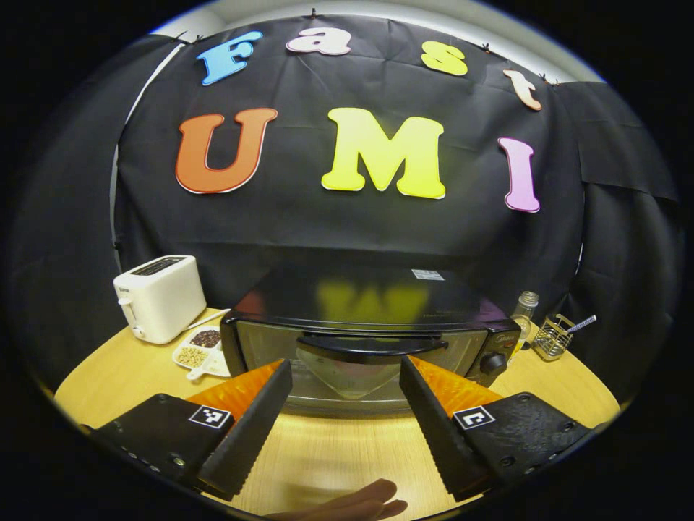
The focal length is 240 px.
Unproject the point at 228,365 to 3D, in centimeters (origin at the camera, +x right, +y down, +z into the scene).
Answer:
(-12.7, 12.5, 19.9)

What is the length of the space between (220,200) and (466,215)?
623 mm

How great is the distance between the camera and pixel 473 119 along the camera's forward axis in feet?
1.58

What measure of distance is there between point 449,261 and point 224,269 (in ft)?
1.90

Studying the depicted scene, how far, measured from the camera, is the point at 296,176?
0.50 metres

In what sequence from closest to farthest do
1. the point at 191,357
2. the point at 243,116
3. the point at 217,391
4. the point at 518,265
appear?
the point at 217,391
the point at 191,357
the point at 243,116
the point at 518,265

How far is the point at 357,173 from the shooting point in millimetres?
503

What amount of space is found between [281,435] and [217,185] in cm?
59.3

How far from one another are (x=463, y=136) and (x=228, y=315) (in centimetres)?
69.1

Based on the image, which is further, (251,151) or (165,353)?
(251,151)

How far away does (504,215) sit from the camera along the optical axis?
532mm

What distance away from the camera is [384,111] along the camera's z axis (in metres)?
0.48

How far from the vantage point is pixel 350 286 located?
28.5cm

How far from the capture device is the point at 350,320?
202mm

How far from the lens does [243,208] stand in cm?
50.2

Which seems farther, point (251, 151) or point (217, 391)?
point (251, 151)

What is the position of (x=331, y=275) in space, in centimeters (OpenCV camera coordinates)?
(-2.2, 2.4, 32.3)
